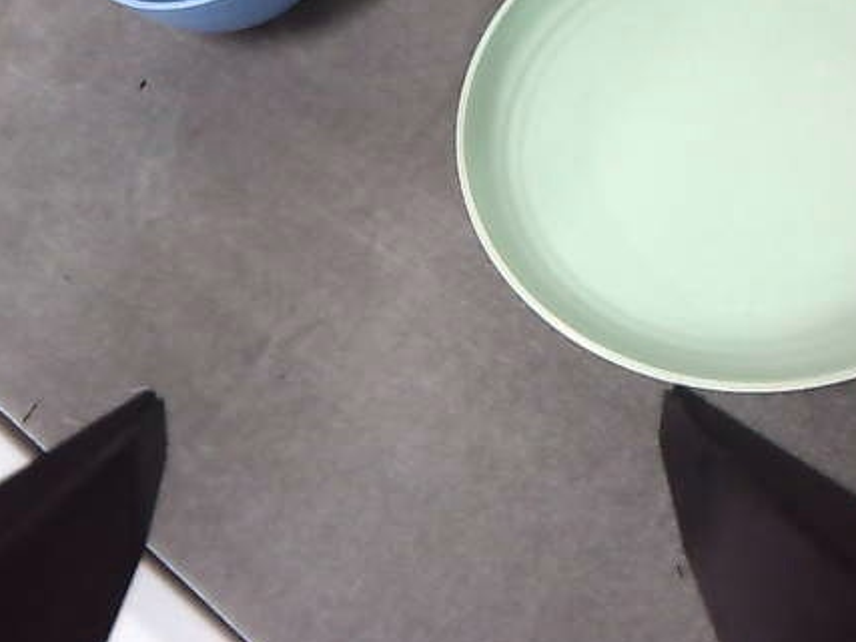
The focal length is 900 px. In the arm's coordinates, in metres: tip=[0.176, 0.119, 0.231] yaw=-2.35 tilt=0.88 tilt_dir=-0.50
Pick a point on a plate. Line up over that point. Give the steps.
Plate: pixel (746, 135)
Where the gripper would land: (607, 563)
Gap right in the picture ≈ 0.065 m
Gap up in the picture ≈ 0.147 m
Picture right, in the arm's axes = (cos(yaw), sin(yaw)) = (cos(-2.35), sin(-2.35)) = (-0.703, -0.711)
Picture up, in the arm's axes = (-sin(yaw), cos(yaw)) = (0.711, -0.703)
Move = gap right · picture right + gap up · picture up = 0.065 · (-0.703, -0.711) + 0.147 · (0.711, -0.703) = (0.059, -0.150) m
Goal = tip + move = (0.176, 0.119) + (0.059, -0.150) = (0.235, -0.031) m
Distance to move = √(0.059² + (-0.150)²) = 0.161 m
Already lined up (within 0.02 m)? 0.161 ≥ 0.02, so no
